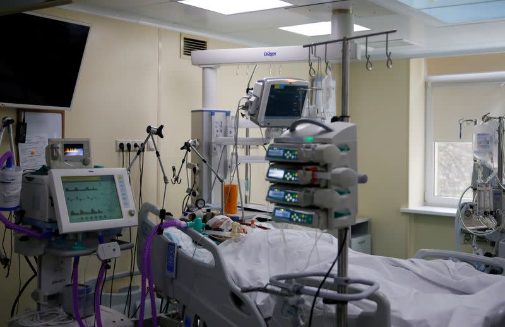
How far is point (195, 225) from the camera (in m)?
3.46
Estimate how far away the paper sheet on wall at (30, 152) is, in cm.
385.2
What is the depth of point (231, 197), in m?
4.05
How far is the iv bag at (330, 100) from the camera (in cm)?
347.7
